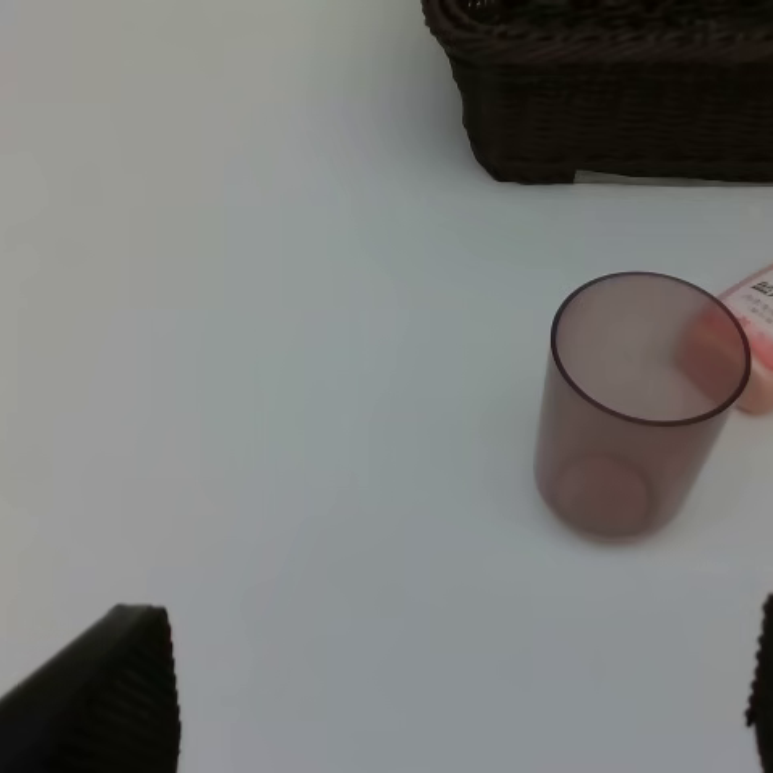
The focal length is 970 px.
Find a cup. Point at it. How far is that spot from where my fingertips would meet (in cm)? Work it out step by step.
Where the fingertips would meet: at (465, 629), depth ≈ 12.4 cm
Cup: at (640, 403), depth ≈ 38.4 cm
Forward = object depth − fingertip depth = 38.4 − 12.4 = 26.0 cm
Right of the fingertips ≈ 7.6 cm
Down from the fingertips ≈ -2.6 cm
Straight-line distance = √(forward² + right² + down²) = √(26.0² + 7.6² + (-2.6)²) = 27.2 cm
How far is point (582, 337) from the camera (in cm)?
36.0
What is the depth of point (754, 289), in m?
0.434
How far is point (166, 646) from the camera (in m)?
0.119
